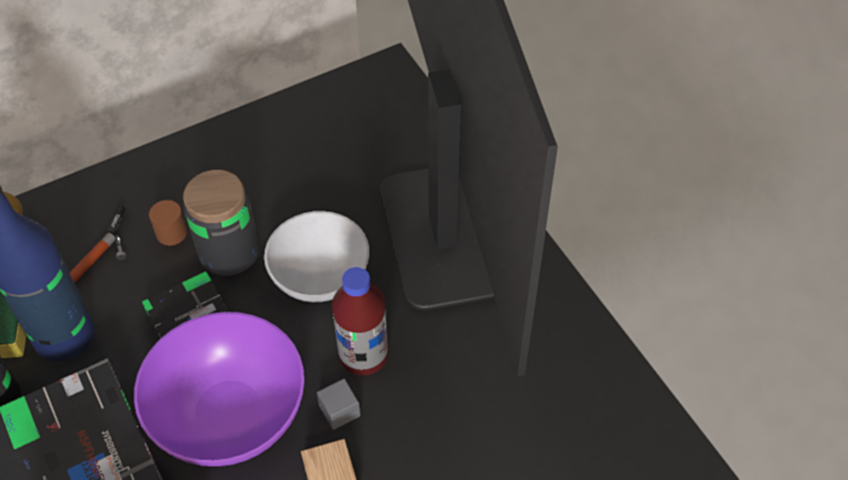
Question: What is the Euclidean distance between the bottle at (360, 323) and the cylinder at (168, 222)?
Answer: It's about 1.1 ft.

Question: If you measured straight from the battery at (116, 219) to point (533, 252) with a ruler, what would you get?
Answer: Estimated: 2.3 ft.

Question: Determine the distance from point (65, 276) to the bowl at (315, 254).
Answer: Approximately 1.0 ft.

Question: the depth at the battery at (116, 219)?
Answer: I'd estimate 4.7 ft.

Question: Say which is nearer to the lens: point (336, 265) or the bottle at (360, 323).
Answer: The bottle at (360, 323) is closer.

